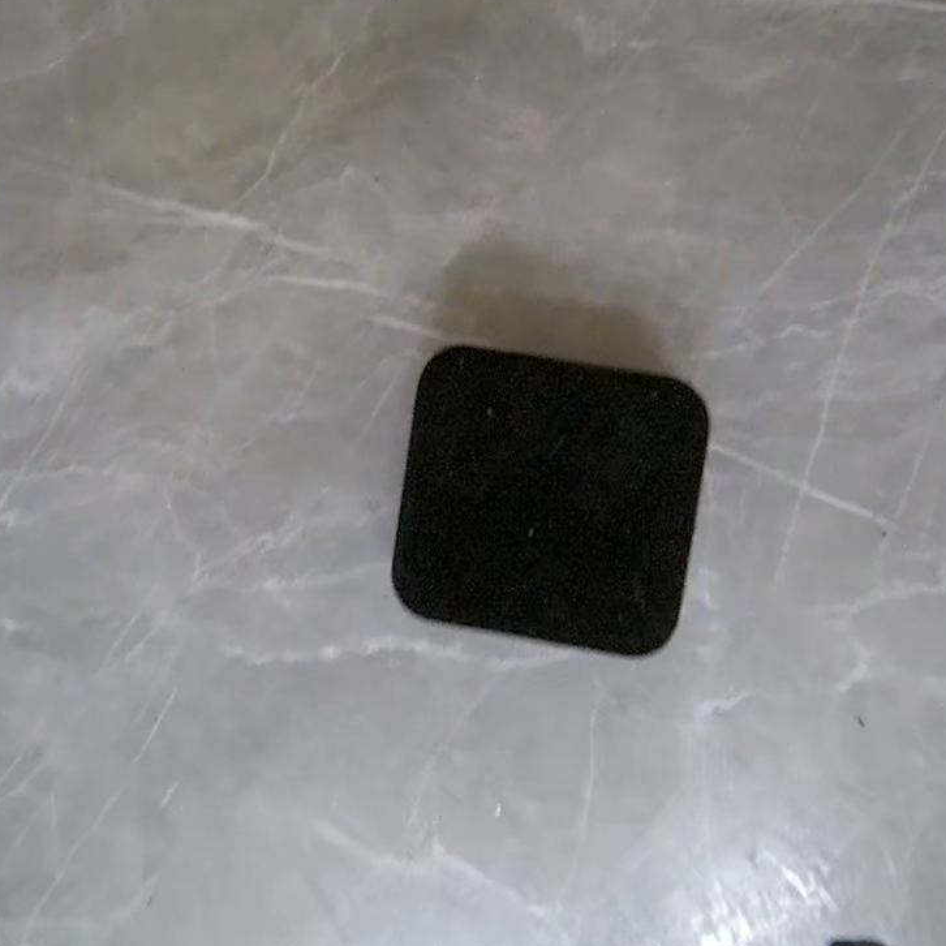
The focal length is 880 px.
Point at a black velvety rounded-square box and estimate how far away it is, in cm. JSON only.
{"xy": [551, 498], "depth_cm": 17.4}
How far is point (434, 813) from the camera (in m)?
0.204
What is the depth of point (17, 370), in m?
0.205
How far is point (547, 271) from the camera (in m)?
0.193
